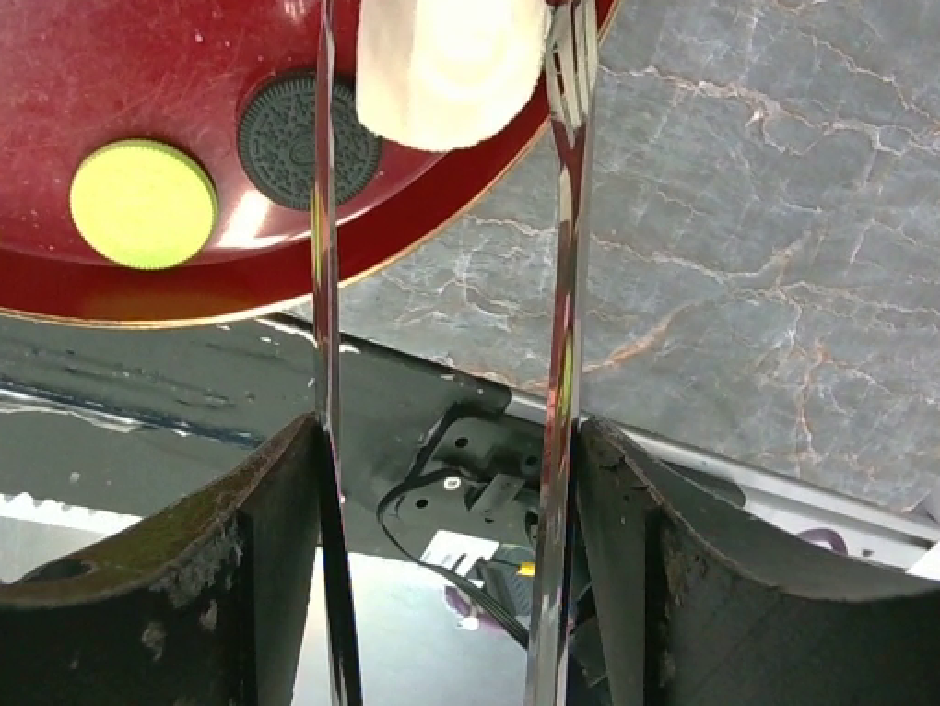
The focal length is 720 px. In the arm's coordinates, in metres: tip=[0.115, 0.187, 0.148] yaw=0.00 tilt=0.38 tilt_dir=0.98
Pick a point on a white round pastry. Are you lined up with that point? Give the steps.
White round pastry: at (448, 23)
Where the gripper would land: (367, 202)
Gap right in the image ≈ 0.022 m
Gap up in the image ≈ 0.064 m
Image right, in the arm's axes = (cos(yaw), sin(yaw)) = (cos(0.00), sin(0.00)) = (1.000, 0.000)
Image up, in the arm's axes = (-sin(yaw), cos(yaw)) = (0.000, 1.000)
Move = gap right × image right + gap up × image up = 0.022 × (1.000, 0.000) + 0.064 × (0.000, 1.000) = (0.022, 0.064) m
Target = tip + move = (0.115, 0.187) + (0.022, 0.064) = (0.137, 0.251) m
Distance to move = √(0.022² + 0.064²) = 0.068 m
Lined up (within 0.02 m)? 0.068 ≥ 0.02, so no
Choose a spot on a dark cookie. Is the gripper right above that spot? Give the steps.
Dark cookie: at (306, 137)
Where the gripper would land: (367, 202)
Gap right in the image ≈ -0.019 m
Gap up in the image ≈ 0.027 m
Image right, in the arm's axes = (cos(yaw), sin(yaw)) = (cos(0.00), sin(0.00)) = (1.000, 0.000)
Image up, in the arm's axes = (-sin(yaw), cos(yaw)) = (0.000, 1.000)
Move = gap right × image right + gap up × image up = -0.019 × (1.000, 0.000) + 0.027 × (0.000, 1.000) = (-0.019, 0.027) m
Target = tip + move = (0.115, 0.187) + (-0.019, 0.027) = (0.096, 0.214) m
Distance to move = √((-0.019)² + 0.027²) = 0.033 m
Lined up (within 0.02 m)? 0.033 ≥ 0.02, so no
